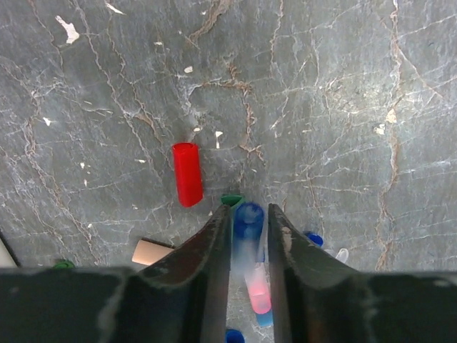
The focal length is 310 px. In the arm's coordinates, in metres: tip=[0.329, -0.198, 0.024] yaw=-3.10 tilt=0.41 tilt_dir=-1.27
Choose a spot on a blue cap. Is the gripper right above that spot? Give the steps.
Blue cap: pixel (248, 220)
Going straight down, the gripper lands at: (252, 195)
Offset right in the image ≈ -0.001 m
Offset up in the image ≈ -0.009 m
Image right, in the arm's axes = (cos(yaw), sin(yaw)) = (cos(-3.10), sin(-3.10)) = (-0.999, -0.042)
Image up, in the arm's axes = (-sin(yaw), cos(yaw)) = (0.042, -0.999)
Move = offset right × image right + offset up × image up = -0.001 × (-0.999, -0.042) + (-0.009) × (0.042, -0.999) = (0.001, 0.009) m
Goal = tip + move = (0.329, -0.198) + (0.001, 0.009) = (0.330, -0.189) m
Distance to move = √(0.001² + 0.009²) = 0.009 m
Lined up (within 0.02 m)? 0.009 < 0.02, so yes
